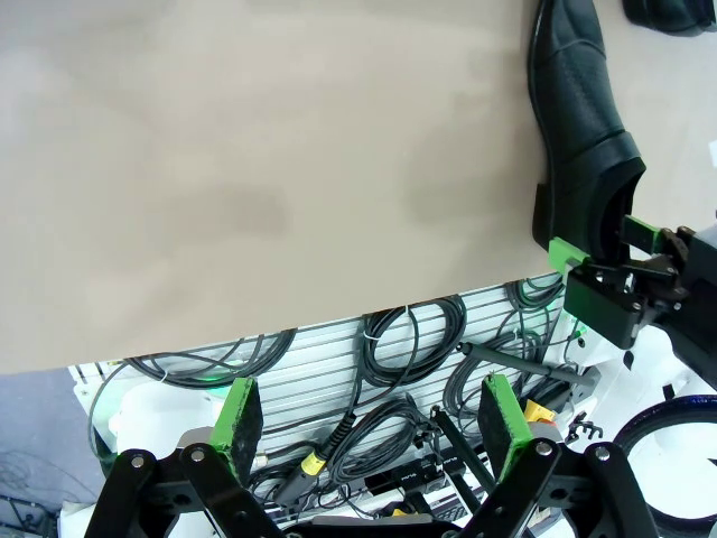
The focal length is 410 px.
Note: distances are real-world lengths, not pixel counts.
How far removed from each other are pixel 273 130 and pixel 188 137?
0.181ft

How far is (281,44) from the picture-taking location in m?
0.220

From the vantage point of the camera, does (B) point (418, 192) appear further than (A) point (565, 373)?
No

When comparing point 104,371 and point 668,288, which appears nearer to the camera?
point 668,288

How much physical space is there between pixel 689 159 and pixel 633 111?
21.9 cm

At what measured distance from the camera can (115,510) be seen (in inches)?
2.76

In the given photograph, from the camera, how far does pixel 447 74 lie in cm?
27.0

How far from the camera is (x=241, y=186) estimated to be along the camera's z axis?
25.8 cm

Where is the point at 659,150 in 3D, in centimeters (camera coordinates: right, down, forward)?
(39.7, -16.2, 41.2)

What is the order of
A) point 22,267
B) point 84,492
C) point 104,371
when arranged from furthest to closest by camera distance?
point 84,492
point 104,371
point 22,267

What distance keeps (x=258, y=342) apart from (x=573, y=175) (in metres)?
0.403

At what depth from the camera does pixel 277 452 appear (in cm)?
61.4

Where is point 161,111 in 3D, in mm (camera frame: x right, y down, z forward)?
(-120, -99, 213)

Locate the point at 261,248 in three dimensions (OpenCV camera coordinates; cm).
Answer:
(-7.0, -1.8, 28.6)

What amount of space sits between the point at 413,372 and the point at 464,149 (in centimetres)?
41.3

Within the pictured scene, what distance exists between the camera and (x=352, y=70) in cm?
24.5

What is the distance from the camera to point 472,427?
82.4 centimetres

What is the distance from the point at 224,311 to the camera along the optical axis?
0.984ft

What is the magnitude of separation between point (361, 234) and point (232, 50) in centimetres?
16.5

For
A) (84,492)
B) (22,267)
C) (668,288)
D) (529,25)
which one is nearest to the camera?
(668,288)

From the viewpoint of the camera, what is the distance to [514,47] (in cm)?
27.5

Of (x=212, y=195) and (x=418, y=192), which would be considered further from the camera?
(x=418, y=192)

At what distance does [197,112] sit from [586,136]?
28.1 centimetres
